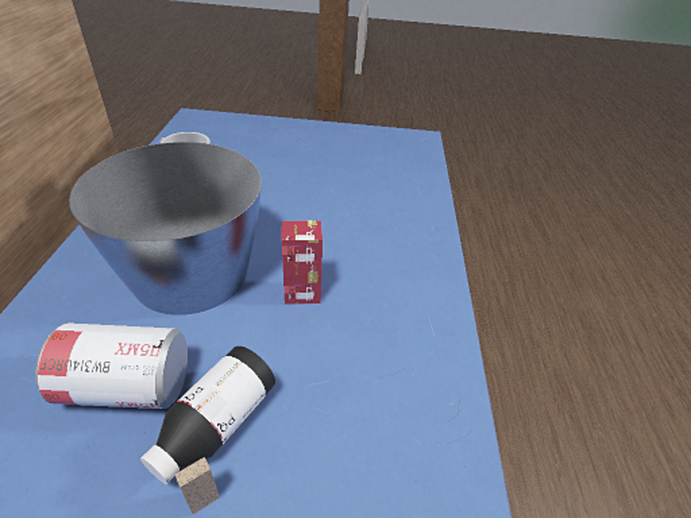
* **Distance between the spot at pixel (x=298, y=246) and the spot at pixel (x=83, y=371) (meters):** 0.23
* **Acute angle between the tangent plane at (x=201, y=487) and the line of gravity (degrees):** 0
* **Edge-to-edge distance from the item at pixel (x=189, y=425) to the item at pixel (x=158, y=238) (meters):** 0.08
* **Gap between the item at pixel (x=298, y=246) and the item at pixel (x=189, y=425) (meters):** 0.10
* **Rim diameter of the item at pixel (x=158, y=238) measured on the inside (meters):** 0.19
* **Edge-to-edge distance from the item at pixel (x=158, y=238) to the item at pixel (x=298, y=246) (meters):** 0.03
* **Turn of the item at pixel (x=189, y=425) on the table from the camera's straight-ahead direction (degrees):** 29
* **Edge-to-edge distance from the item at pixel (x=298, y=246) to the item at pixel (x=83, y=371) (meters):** 0.12
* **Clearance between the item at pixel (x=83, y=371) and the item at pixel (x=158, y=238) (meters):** 0.05
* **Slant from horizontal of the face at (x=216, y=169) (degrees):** 80
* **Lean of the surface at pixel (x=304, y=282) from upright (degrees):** 0
